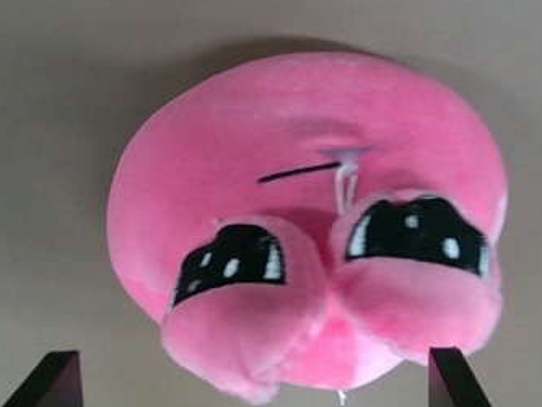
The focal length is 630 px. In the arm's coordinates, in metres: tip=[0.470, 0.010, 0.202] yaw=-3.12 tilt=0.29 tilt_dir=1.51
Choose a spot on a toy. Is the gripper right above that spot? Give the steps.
Toy: at (310, 205)
Spot straight below the gripper: (261, 302)
Offset right in the image ≈ 0.015 m
Offset up in the image ≈ 0.007 m
Image right, in the arm's axes = (cos(yaw), sin(yaw)) = (cos(-3.12), sin(-3.12)) = (-1.000, -0.022)
Image up, in the arm's axes = (-sin(yaw), cos(yaw)) = (0.022, -1.000)
Move = offset right × image right + offset up × image up = 0.015 × (-1.000, -0.022) + 0.007 × (0.022, -1.000) = (-0.015, -0.007) m
Target = tip + move = (0.470, 0.010) + (-0.015, -0.007) = (0.455, 0.003) m
Length of the move = √((-0.015)² + (-0.007)²) = 0.017 m
Lined up (within 0.02 m)? 0.017 < 0.02, so yes
